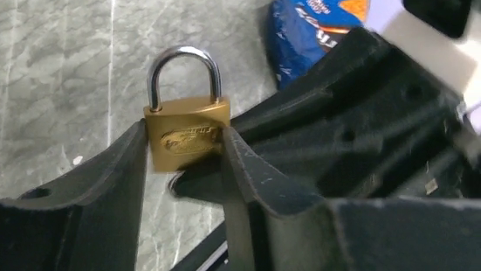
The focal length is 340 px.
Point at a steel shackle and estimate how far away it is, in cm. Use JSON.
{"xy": [177, 51], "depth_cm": 13.8}
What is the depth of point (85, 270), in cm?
6.8
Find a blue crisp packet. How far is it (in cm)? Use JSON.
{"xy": [322, 0], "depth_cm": 50.6}
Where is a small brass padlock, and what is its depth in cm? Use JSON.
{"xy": [182, 125], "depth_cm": 14.3}
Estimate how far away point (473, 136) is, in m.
0.138
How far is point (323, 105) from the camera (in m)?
0.170
